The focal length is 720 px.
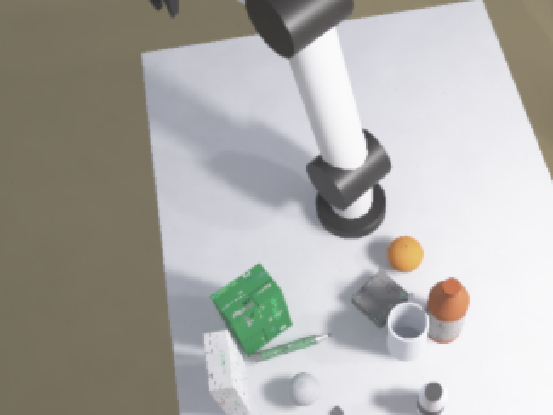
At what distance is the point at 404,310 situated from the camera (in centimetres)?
120.4

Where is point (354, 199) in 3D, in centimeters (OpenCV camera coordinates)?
(13.7, -1.3, 125.5)

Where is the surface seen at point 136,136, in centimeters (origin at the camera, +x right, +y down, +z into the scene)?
(-46.5, -23.8, 262.3)

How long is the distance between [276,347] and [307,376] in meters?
0.09

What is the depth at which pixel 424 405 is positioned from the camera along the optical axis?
3.722ft

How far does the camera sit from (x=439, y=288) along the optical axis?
45.00 inches

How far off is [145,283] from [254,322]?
120.7cm

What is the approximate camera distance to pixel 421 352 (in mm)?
1234

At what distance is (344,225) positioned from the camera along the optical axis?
1.35m

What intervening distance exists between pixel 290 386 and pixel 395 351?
18.8 centimetres

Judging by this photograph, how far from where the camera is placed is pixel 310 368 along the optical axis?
49.73 inches

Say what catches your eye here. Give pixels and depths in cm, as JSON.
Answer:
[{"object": "mug", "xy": [407, 327], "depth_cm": 127.2}, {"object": "bottle", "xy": [431, 400], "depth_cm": 111.5}]

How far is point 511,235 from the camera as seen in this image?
133.9cm

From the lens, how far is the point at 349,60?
5.222 ft
